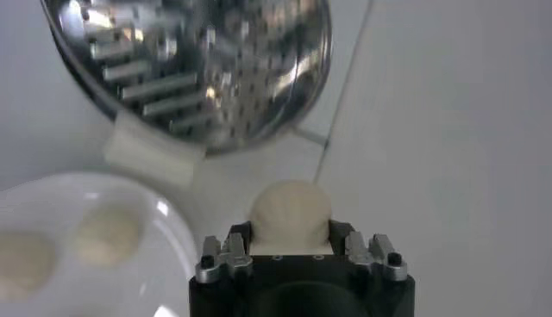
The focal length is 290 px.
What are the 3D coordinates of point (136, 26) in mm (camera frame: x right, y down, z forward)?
(-154, -147, 308)

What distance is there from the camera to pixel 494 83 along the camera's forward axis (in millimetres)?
878

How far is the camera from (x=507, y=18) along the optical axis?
90.8cm

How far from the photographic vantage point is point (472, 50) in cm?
84.3

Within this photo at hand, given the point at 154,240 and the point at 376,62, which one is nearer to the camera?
the point at 154,240

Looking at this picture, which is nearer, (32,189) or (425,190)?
(32,189)

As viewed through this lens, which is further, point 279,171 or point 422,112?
point 422,112

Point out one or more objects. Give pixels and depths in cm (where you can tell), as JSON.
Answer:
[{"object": "baozi", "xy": [291, 214]}, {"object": "steamer", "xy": [198, 59], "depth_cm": 34.3}]

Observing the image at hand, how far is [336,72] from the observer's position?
0.618m

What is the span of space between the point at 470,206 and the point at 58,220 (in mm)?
945

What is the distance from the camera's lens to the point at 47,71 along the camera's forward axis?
0.384 metres

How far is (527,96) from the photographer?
918 millimetres

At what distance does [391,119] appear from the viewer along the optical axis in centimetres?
67.7

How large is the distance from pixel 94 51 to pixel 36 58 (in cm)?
17.1

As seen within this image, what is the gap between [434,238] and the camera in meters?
0.737

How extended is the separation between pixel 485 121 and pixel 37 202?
106.9 cm

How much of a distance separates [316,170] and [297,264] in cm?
44.6

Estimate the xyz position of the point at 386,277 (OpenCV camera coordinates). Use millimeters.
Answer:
(56, 60, 147)
